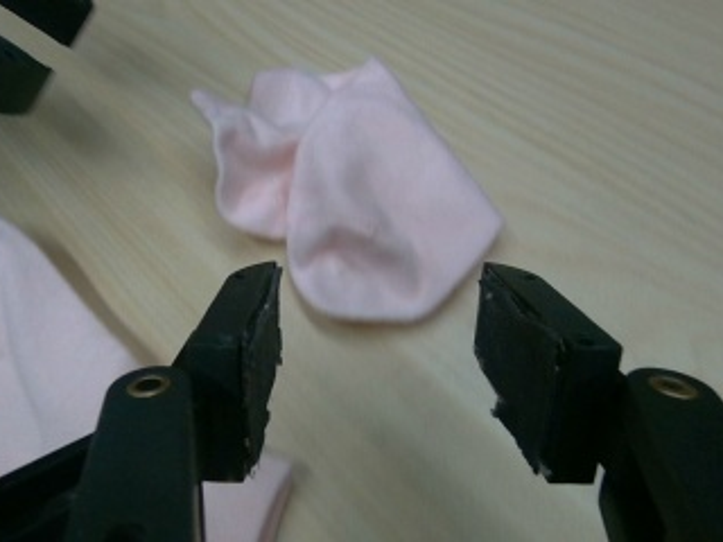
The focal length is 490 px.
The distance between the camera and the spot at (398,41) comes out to 23.6 centimeters.
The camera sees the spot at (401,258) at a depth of 16.5 centimeters.
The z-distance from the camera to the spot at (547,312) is 7.9 centimeters.
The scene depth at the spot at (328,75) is 22.3 centimeters.
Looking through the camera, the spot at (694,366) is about 16.0 centimeters away.
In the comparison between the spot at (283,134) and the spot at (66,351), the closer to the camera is the spot at (66,351).
